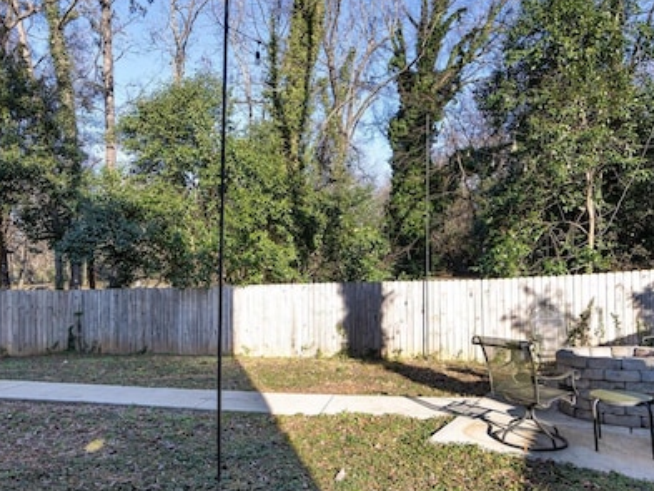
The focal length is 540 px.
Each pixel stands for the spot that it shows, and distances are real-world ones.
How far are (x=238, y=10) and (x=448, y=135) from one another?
855 cm

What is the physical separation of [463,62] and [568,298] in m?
8.50

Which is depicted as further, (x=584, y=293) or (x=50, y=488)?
(x=584, y=293)

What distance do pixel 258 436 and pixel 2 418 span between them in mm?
2710

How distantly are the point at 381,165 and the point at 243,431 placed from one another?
42.4 ft

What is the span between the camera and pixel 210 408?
19.0ft

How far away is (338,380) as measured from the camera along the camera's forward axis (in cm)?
775

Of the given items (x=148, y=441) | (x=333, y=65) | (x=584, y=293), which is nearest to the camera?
(x=148, y=441)

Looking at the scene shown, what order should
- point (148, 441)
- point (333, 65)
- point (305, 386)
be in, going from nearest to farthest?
point (148, 441), point (305, 386), point (333, 65)

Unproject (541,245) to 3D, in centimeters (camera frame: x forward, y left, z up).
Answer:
(1098, -431, 0)

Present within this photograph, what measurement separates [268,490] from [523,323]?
260 inches

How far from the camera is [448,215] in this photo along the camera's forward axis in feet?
47.6

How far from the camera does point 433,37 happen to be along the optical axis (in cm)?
1513

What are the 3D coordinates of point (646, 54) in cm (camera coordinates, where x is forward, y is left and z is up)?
(1090, -636, 382)

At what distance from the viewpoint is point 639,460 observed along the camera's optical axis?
4109 millimetres

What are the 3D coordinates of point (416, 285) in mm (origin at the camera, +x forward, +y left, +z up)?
(9798, -1613, -718)

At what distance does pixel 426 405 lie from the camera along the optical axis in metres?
5.94

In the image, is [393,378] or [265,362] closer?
[393,378]

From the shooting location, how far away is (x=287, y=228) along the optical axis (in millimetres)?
12073

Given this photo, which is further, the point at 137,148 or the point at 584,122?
the point at 137,148

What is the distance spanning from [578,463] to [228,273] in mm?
8634

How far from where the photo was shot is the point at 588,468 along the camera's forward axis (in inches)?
155

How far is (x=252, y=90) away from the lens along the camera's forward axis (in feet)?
56.5
